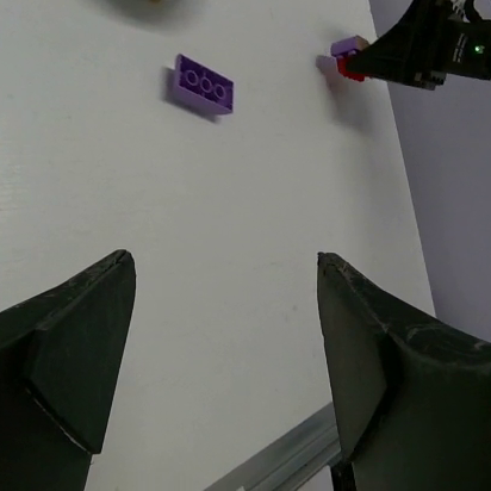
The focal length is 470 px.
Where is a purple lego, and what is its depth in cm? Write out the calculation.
Position in the image: (204, 91)
Edge pixels: (191, 109), (211, 71)
Size in pixels = sqrt((211 - 191)^2 + (109 - 71)^2) = 43 px
Real size ≈ 4.0 cm
Distance from the camera = focal length * real size / size in pixels = 470 * 4.0 / 43 = 43.7 cm
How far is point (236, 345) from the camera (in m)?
0.407
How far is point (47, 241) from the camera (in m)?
0.304
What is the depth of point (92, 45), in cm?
35.4
